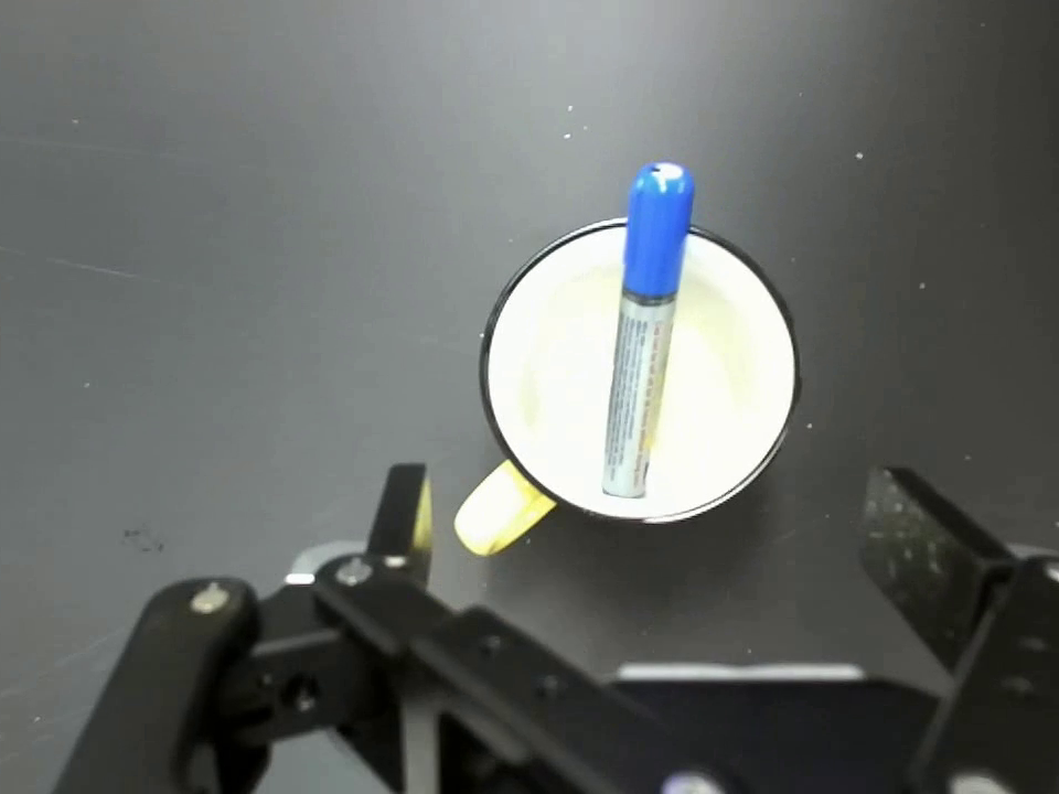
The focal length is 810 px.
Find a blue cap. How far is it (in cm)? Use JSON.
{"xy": [664, 189], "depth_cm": 22.7}
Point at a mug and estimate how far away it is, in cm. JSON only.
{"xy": [552, 326], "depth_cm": 25.2}
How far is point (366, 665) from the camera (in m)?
0.107
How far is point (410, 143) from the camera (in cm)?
36.1
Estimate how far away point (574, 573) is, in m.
0.322
